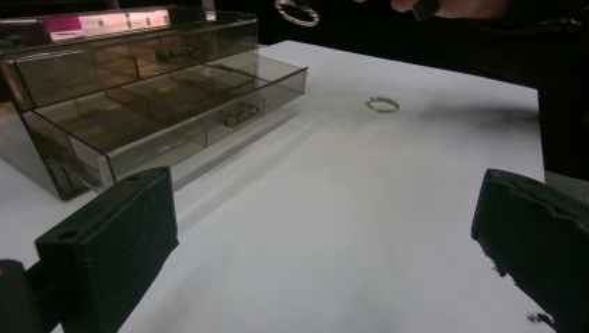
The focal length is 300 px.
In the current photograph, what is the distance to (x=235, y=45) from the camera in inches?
12.52

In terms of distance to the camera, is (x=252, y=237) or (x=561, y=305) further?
(x=252, y=237)

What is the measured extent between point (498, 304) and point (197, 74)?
0.294 metres

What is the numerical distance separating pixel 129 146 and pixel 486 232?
18.1cm

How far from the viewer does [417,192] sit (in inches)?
10.11

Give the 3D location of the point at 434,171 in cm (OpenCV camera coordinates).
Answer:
(13.2, 0.5, 28.5)

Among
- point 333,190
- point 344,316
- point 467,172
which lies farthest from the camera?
point 467,172

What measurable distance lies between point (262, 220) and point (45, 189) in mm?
173

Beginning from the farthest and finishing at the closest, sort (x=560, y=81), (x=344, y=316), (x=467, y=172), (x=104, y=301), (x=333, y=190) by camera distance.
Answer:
(x=560, y=81) > (x=467, y=172) > (x=333, y=190) > (x=344, y=316) > (x=104, y=301)

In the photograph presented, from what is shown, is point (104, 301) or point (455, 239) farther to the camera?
point (455, 239)

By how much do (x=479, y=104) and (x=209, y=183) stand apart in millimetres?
399

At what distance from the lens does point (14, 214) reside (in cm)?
21.4

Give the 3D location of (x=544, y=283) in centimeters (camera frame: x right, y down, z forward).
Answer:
(5.6, 2.6, 6.8)

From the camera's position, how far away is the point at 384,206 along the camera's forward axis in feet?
0.787

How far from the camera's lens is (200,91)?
0.300 meters

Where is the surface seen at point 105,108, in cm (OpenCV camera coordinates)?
(-14.3, -4.4, 22.9)

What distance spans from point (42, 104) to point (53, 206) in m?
0.077

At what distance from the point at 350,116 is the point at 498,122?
195mm

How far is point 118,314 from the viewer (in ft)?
0.214

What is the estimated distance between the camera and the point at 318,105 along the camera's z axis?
40.0cm

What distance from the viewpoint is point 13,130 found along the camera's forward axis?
0.688 feet

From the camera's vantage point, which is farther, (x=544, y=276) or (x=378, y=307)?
(x=378, y=307)

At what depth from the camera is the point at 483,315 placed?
0.168 m
